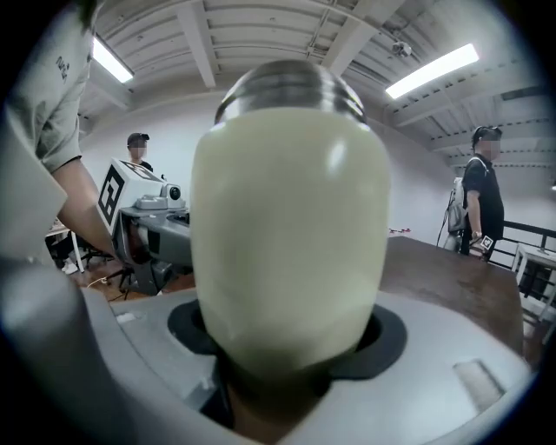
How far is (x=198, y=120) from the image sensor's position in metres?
1.339

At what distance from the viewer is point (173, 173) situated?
1.416m

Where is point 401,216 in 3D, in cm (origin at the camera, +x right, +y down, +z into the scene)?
(241.7, -10.4, 214.5)

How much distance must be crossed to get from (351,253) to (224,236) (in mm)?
57

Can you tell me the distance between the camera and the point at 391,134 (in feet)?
5.975

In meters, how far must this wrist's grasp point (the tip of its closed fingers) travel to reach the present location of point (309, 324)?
0.055

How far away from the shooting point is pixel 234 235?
5.4cm

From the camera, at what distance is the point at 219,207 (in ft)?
0.181

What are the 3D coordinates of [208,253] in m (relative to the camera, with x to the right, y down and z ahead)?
(-0.038, 0.016, 0.061)

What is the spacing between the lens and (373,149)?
0.055 meters

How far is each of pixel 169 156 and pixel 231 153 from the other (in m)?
2.185

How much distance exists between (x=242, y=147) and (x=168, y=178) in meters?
2.131

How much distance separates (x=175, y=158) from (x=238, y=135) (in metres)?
2.126

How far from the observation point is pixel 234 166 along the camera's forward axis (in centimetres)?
5.2

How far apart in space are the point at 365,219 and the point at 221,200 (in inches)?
2.57

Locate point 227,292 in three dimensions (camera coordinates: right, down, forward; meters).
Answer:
(-0.028, 0.036, 0.059)

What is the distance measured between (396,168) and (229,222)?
309.1 centimetres

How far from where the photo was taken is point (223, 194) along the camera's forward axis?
0.054 meters

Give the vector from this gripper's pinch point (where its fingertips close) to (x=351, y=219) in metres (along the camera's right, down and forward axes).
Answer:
(0.036, -0.054, -0.054)

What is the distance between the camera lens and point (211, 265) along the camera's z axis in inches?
2.39
